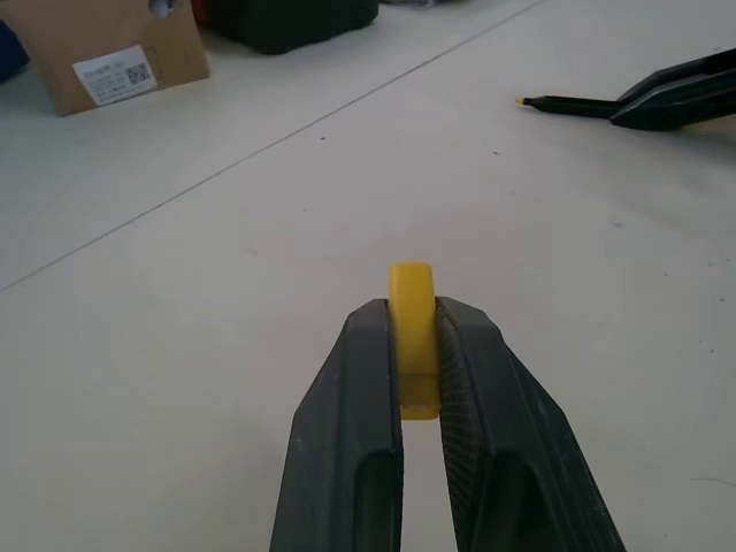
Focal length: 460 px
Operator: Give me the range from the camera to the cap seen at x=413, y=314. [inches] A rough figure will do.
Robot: 4
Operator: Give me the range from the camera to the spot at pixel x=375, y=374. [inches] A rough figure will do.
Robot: 3
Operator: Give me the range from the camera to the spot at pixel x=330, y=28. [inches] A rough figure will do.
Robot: 16
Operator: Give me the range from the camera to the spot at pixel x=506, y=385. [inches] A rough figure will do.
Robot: 3
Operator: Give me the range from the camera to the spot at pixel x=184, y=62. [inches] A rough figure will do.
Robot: 15
